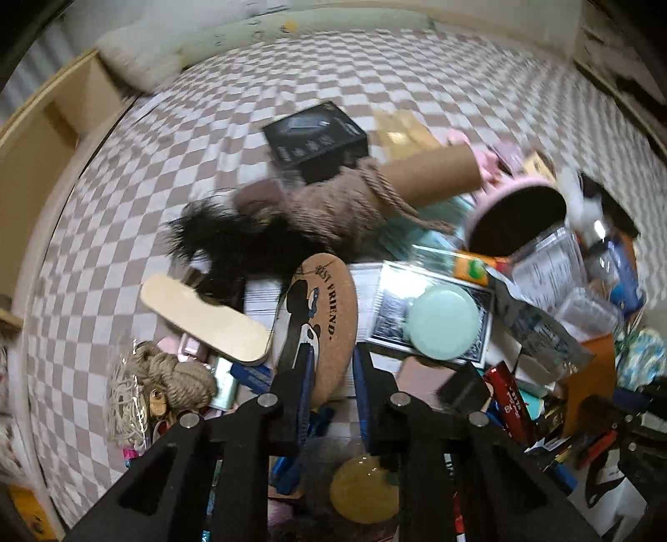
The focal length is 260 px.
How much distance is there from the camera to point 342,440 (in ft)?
0.525

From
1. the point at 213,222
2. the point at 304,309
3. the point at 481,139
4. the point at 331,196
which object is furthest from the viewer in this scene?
the point at 481,139

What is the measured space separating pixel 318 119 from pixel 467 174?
19.3cm

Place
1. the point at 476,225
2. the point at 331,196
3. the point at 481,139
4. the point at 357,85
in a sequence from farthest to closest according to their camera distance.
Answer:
the point at 357,85 → the point at 481,139 → the point at 331,196 → the point at 476,225

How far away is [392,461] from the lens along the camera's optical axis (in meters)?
0.137

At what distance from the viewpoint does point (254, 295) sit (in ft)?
0.689

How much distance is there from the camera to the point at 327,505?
0.136 m

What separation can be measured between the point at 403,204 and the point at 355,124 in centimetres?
14.5

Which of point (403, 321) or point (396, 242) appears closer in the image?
point (403, 321)

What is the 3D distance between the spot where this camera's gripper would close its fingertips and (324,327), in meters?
0.019

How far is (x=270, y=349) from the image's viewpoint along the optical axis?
183 mm

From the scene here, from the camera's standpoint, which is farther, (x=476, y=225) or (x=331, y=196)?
(x=331, y=196)

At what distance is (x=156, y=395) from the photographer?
0.145 m

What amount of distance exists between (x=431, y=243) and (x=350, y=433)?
163mm

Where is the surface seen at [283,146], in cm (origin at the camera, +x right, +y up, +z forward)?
(-5.2, 15.3, 24.8)

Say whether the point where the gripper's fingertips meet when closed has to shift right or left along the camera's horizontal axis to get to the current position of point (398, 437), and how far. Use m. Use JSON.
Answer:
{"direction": "right", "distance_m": 0.021}

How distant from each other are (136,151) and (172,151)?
12.3 centimetres

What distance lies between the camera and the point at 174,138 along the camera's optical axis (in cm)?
34.6

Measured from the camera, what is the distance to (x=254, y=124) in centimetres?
33.2

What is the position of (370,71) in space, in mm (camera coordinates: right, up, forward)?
(80, 429, 373)

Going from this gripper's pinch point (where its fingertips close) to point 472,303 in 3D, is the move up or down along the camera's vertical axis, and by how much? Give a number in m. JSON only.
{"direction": "up", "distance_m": 0.023}

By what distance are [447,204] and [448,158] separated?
0.204 ft

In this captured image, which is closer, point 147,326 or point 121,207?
point 147,326

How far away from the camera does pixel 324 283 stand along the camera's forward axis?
0.414 ft

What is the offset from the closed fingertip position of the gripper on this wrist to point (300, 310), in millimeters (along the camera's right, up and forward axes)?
(-15, 22, 3)

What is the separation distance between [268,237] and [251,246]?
0.017m

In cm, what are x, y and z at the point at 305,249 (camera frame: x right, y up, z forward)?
(-2.0, 2.8, 20.1)
